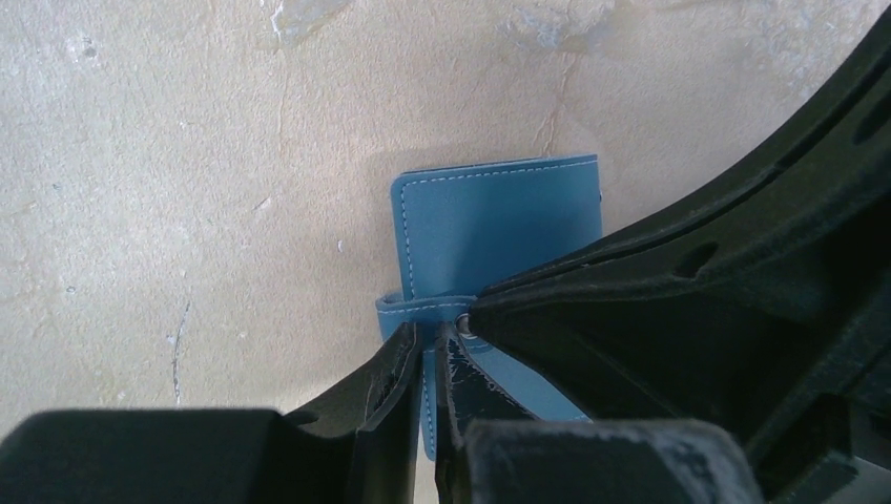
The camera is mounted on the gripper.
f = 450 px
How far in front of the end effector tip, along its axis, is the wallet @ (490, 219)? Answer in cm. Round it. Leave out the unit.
3
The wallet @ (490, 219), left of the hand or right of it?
right
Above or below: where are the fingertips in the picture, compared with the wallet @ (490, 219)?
below
